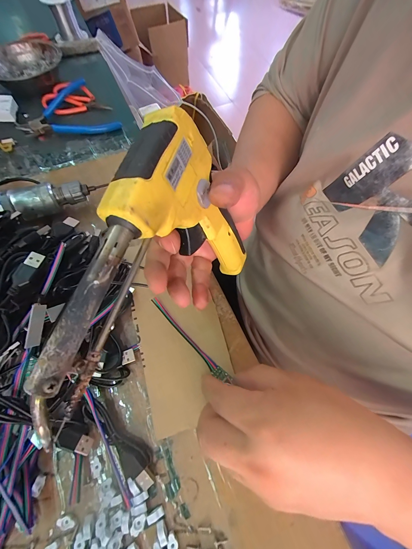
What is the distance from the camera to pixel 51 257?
220mm

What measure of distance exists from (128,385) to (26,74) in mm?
543

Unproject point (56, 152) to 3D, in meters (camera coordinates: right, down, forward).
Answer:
(-0.227, -0.186, 0.364)

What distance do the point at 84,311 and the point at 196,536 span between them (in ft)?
0.665

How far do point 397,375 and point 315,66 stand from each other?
323 millimetres

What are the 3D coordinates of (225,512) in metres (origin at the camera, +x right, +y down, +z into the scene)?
(0.015, 0.189, 0.190)

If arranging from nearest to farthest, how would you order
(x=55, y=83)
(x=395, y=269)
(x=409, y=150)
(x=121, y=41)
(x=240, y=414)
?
(x=240, y=414) → (x=409, y=150) → (x=395, y=269) → (x=55, y=83) → (x=121, y=41)

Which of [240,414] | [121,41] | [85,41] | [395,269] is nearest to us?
[240,414]

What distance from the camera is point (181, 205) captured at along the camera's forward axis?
0.504 ft

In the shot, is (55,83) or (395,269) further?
(55,83)

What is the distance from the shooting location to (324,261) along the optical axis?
23.7cm

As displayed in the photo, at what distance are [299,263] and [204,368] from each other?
14.6cm

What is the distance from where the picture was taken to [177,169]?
0.144 m

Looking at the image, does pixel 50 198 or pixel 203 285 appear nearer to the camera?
pixel 203 285

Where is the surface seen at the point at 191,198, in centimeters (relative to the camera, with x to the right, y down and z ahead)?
(-1.0, -5.1, 16.1)

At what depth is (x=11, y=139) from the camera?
0.364 meters

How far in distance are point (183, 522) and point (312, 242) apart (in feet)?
0.877

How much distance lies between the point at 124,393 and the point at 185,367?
0.201ft

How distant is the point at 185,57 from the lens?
148.5cm

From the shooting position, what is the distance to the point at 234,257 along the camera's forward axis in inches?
9.14

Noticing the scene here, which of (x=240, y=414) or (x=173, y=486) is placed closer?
(x=240, y=414)

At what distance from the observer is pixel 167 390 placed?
0.223 metres

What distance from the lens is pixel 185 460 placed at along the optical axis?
0.204 metres
